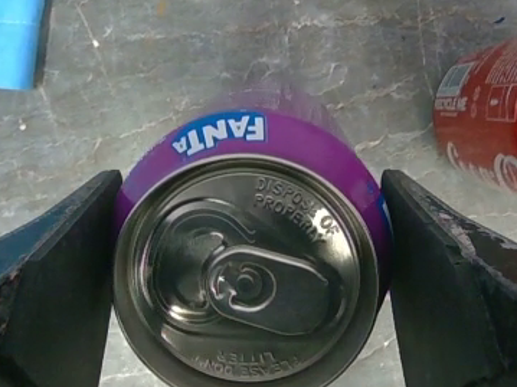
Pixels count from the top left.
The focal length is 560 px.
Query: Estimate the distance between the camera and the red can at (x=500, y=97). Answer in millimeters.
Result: Approximately 177 mm.
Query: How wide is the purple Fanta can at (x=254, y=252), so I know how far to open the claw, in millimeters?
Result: Approximately 61 mm.
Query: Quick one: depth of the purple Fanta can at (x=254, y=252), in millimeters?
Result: Approximately 110 mm.
